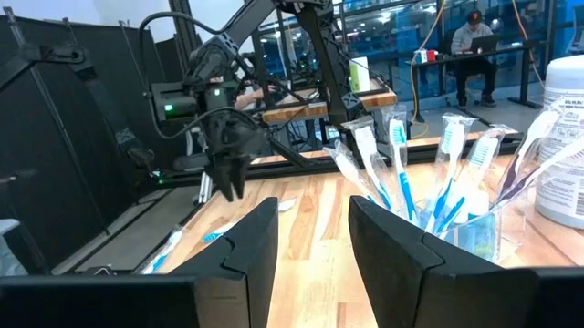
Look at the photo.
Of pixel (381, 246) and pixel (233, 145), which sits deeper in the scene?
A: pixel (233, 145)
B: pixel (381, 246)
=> A
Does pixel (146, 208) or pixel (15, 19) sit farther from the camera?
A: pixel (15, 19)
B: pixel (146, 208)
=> B
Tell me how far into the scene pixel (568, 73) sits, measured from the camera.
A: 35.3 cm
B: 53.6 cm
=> A
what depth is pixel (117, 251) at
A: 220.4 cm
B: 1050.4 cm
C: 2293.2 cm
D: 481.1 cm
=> A
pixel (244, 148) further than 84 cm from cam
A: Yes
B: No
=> B
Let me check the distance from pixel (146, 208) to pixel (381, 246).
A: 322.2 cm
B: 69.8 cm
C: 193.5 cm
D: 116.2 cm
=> A
